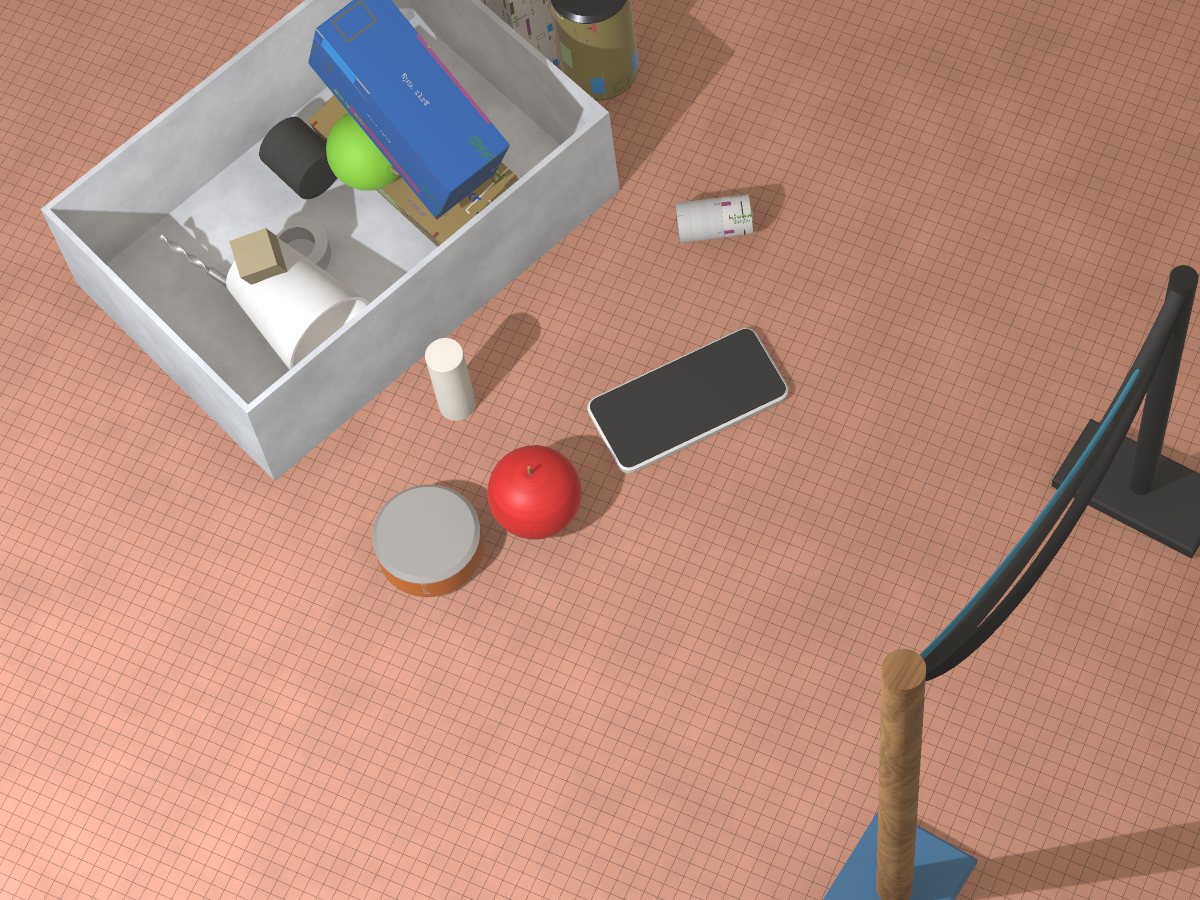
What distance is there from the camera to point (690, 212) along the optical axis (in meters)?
2.368

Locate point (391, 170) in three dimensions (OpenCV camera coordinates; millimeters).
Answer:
(-169, -227, 2353)

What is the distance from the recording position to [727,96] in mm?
2454

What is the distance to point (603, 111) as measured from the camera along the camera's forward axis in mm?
2315

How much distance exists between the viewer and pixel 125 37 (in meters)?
2.530

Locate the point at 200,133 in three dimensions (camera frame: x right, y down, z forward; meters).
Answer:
(-0.330, -0.262, 2.396)

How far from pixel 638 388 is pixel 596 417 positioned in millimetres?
42

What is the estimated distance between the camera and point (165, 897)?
2178mm

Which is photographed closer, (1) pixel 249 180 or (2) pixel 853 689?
(2) pixel 853 689

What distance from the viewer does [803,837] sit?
2.160 meters

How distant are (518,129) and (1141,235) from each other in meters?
0.527

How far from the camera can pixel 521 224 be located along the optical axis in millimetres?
2335

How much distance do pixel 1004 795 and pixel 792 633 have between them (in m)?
0.205

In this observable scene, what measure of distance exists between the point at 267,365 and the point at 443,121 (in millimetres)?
270

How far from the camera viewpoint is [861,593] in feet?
7.359

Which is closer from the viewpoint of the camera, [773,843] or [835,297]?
[773,843]
